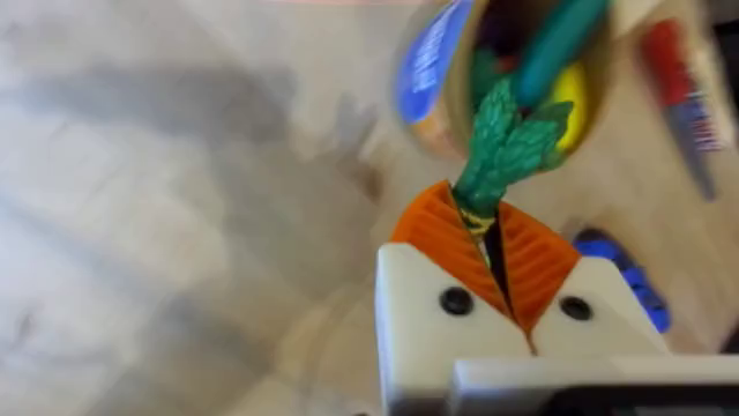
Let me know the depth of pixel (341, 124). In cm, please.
Somewhere near 33.8 centimeters.
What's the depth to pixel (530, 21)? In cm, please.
The camera is 31.6 centimeters from pixel (530, 21).
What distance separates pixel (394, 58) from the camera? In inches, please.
Pixel (394, 58) sits about 13.8 inches away.
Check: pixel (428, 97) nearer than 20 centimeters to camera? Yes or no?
No
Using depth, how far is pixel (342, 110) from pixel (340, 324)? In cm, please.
They're about 17.7 centimeters apart.
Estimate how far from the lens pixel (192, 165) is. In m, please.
Depth: 0.295 meters.
